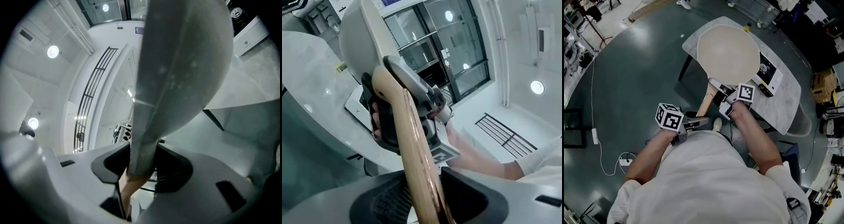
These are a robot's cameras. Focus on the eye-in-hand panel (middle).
estimated depth of pixel (459, 83) (m) = 3.93
measured depth of the wooden handle at (417, 150) (m) = 0.09
pixel (480, 70) depth (m) = 3.99
more distant: pixel (498, 128) or pixel (395, 184) = pixel (498, 128)
